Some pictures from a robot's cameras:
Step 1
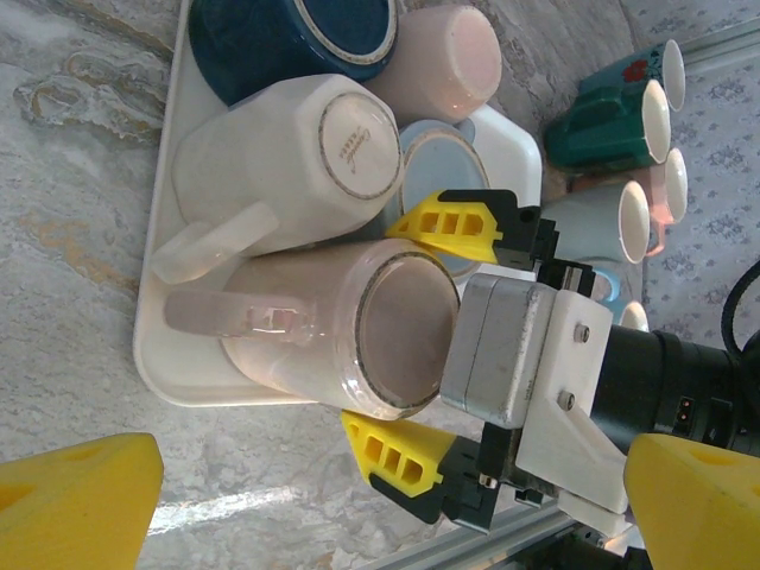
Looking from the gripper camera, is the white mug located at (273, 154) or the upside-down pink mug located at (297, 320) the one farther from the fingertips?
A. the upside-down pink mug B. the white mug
B
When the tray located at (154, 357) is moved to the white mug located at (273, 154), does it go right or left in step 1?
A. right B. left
A
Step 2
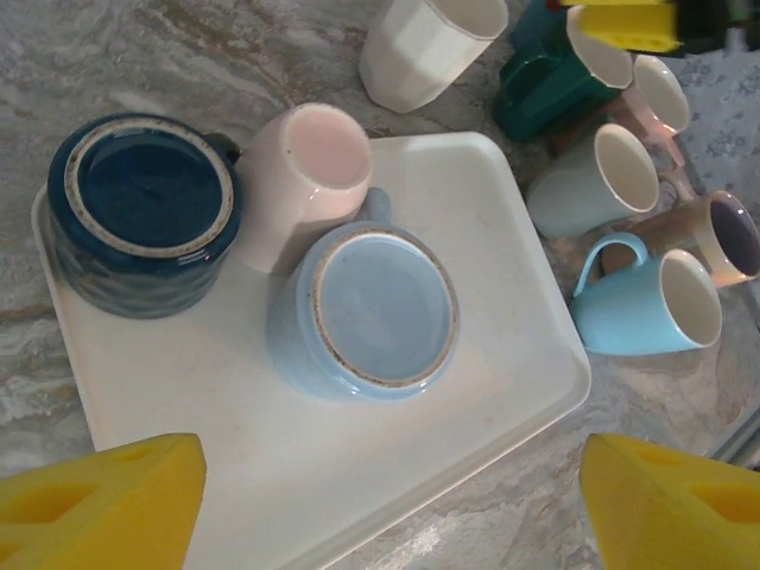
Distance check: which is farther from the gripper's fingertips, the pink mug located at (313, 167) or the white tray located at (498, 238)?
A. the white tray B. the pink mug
A
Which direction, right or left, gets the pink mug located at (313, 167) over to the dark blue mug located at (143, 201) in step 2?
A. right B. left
B
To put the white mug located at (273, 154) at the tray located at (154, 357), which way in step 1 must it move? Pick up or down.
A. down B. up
A
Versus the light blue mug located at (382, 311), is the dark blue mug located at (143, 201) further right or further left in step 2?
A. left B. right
A
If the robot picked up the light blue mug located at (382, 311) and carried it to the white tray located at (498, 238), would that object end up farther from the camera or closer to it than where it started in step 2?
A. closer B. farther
B
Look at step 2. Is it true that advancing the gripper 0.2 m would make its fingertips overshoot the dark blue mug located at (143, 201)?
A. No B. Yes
B
